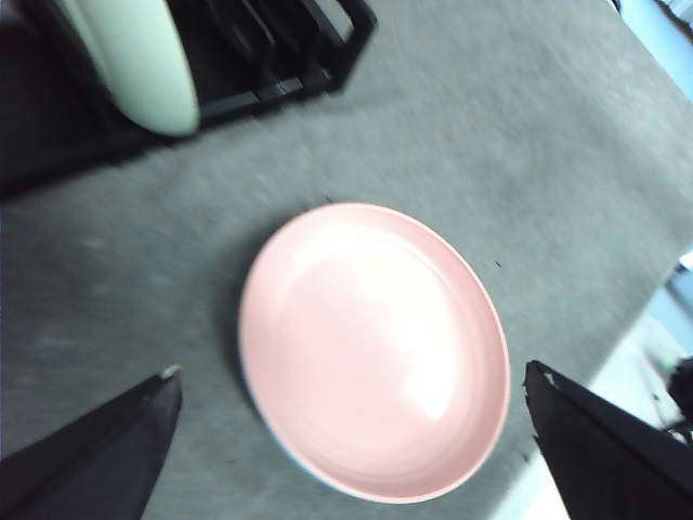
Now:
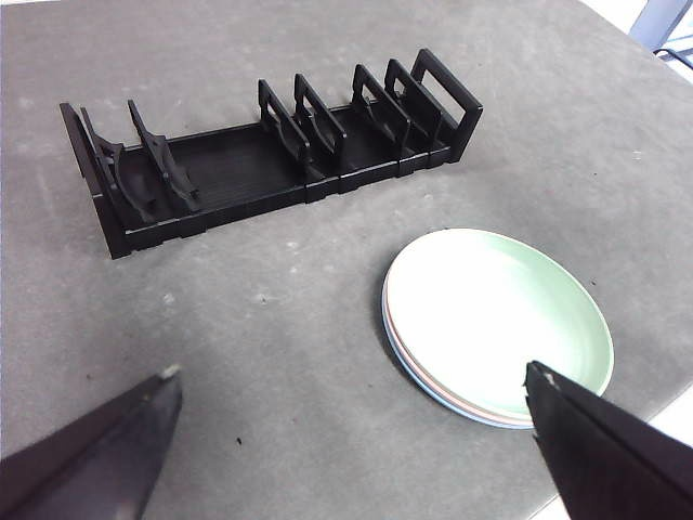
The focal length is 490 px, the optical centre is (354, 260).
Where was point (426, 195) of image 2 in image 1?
[299, 148]
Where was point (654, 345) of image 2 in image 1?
[557, 336]
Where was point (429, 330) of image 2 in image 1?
[307, 363]
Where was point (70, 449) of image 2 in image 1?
on the gripper
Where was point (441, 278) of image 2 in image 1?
[322, 280]
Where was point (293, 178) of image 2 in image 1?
[88, 124]
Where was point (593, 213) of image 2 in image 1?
[499, 167]
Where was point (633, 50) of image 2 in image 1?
out of view
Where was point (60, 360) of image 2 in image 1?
out of view
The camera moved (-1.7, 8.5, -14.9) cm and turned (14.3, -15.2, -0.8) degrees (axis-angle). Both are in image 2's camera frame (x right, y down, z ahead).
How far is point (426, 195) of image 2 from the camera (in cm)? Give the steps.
In image 1: (299, 148)
Lens distortion: small
Without the rotation = (299, 148) rotated by (-14.3, 15.2, 0.8) degrees = (431, 273)
Shift in y = 273 − 195 = 78 px
Pixels from centre = 273 − 260 = 13 px
Depth = (focal length × move down − pixels from centre × move ahead) ÷ shift = (490 × 8.5 − 13 × (-14.9)) ÷ 78 = (4165 − (-193.7)) ÷ 78 = 4358.7 ÷ 78 = 55.9 cm
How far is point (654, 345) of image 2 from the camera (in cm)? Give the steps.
In image 1: (557, 336)
Lens distortion: small
Without the rotation = (557, 336) rotated by (-14.3, 15.2, 0.8) degrees = (758, 501)
Shift in y = 501 − 345 = 156 px
Pixels from centre = 501 − 260 = 241 px
Depth = (focal length × move down − pixels from centre × move ahead) ÷ shift = (490 × 8.5 − 241 × (-14.9)) ÷ 156 = (4165 − (-3590.9)) ÷ 156 = 7755.9 ÷ 156 = 49.7 cm
